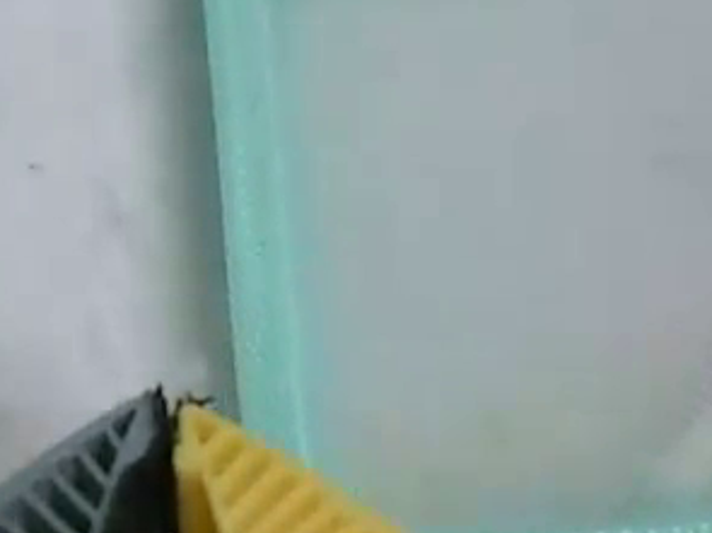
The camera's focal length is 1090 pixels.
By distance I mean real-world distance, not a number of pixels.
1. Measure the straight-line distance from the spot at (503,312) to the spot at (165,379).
5.7 cm.
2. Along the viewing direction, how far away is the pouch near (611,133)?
18.6 cm.
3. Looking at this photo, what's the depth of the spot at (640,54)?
18.8 cm.
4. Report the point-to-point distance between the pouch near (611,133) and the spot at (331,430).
6.7 cm.
